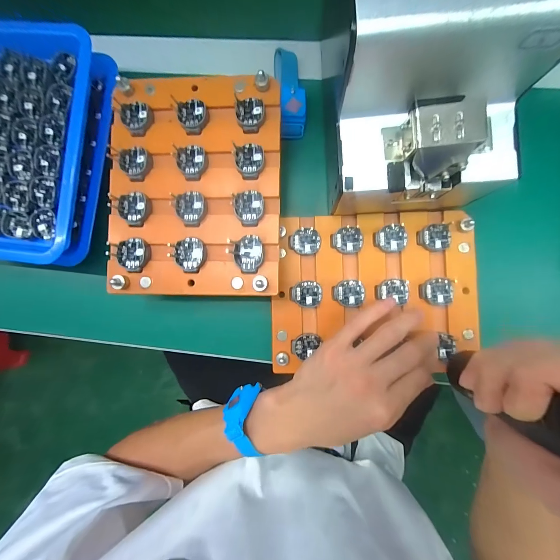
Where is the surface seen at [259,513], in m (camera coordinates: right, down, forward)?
(-0.018, 0.210, 0.248)

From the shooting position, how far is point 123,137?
23.9 cm

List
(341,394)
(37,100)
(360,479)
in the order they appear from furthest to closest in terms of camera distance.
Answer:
1. (360,479)
2. (37,100)
3. (341,394)

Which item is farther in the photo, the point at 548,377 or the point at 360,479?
the point at 360,479

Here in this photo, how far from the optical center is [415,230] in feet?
0.842

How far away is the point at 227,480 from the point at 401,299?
0.789 feet

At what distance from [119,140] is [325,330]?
0.249 meters

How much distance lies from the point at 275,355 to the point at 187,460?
0.470 feet

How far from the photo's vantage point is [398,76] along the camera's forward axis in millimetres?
184

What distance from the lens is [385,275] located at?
257mm

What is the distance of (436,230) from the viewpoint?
0.252 metres

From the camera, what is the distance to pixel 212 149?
23.5 cm

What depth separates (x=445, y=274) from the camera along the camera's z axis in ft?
0.832

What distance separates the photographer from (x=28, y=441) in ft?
3.683

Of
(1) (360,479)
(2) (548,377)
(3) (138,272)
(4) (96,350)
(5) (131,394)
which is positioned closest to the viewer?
(2) (548,377)

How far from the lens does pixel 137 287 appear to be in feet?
0.772

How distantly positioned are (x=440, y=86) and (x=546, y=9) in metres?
0.059

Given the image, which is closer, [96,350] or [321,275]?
[321,275]

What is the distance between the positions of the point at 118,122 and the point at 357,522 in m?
0.427

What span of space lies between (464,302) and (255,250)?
0.196 meters

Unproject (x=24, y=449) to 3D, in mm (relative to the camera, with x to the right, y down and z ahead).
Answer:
(-1046, 694, 1130)

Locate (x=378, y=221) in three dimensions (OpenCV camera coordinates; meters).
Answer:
(0.092, -0.055, 0.259)

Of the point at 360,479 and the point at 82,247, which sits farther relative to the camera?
the point at 360,479
